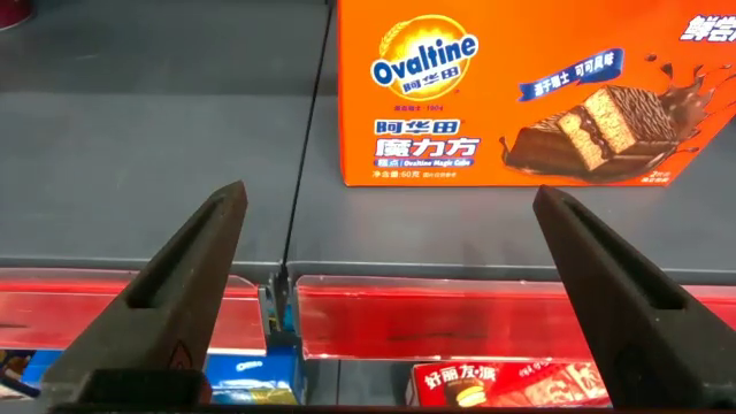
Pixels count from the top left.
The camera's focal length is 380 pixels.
Query: How far apart are point (384, 211) and point (530, 263) in real space, point to point in inches?
Result: 3.0 in
Query: Can you tell how far point (384, 211) is from the camera in inches?
Result: 7.9 in
Query: Need to know the nearer one: point (530, 263) or point (263, 20).
Result: Point (530, 263)
Query: Checking: how far is point (123, 186) from point (280, 69) in inches?
Result: 5.2 in
Query: Q: distance between point (321, 267) and point (263, 20) in inches?
Result: 9.5 in
